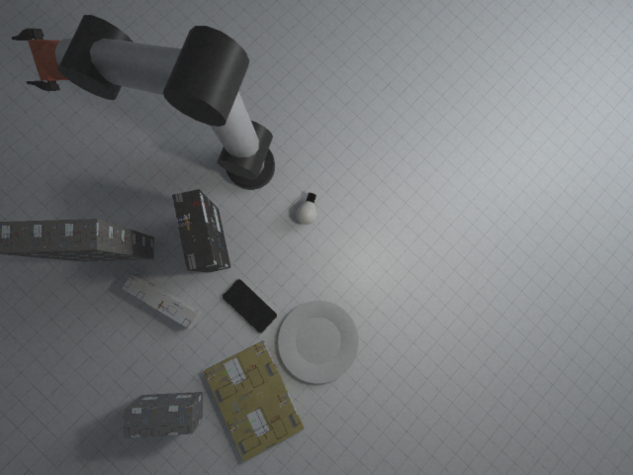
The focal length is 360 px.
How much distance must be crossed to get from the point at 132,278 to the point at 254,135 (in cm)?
48.6

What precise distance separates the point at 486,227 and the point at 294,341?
0.640 metres

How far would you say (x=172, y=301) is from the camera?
0.913m

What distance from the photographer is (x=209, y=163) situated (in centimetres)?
100.0

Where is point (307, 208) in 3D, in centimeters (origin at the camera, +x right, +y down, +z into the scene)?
(-2.5, -7.8, 95.2)

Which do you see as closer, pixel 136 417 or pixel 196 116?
pixel 196 116

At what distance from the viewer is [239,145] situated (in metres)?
0.760

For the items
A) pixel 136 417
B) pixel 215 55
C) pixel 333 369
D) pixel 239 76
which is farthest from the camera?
pixel 333 369

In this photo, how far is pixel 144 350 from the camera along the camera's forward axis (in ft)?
3.046

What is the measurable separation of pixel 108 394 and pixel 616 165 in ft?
5.215

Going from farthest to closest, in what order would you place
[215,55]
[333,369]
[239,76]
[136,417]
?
1. [333,369]
2. [136,417]
3. [239,76]
4. [215,55]

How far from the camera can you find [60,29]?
1.011 meters

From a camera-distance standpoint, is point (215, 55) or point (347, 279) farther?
point (347, 279)

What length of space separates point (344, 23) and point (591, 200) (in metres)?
0.919

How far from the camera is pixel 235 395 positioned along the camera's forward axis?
91.7 cm

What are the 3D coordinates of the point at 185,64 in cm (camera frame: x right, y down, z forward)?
(-19.6, -25.8, 53.6)

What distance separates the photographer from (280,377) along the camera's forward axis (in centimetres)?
93.1

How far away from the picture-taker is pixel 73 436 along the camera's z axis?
891mm

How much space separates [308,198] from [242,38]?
522 mm

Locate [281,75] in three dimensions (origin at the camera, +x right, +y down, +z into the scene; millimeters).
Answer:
(-103, -473, 1047)

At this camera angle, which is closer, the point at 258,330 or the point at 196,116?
the point at 196,116

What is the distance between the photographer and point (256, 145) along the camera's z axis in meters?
0.820

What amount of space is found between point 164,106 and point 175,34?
0.222 m
